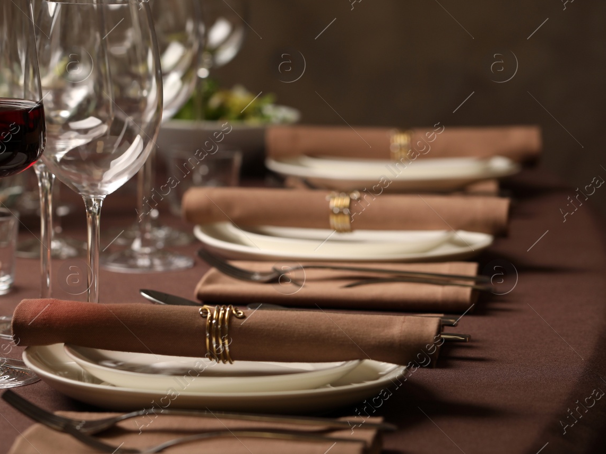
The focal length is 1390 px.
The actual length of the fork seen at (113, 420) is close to 205 mm.
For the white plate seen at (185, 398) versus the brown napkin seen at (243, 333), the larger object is the brown napkin.
